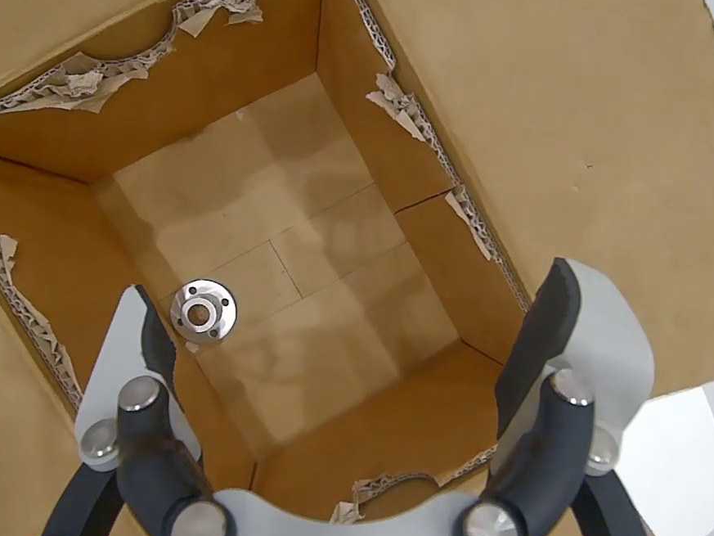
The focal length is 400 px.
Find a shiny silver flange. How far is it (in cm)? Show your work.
Pixel: (203, 313)
Opposite edges: (172, 300), (234, 323)
Size in pixels = √((234 - 172)² + (323 - 300)²) = 66 px
Real size ≈ 5.6 cm
Distance from the camera = focal length · real size / size in pixels = 400 · 5.6 / 66 = 33.9 cm
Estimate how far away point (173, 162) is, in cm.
34.8
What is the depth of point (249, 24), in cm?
23.9
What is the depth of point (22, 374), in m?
0.185
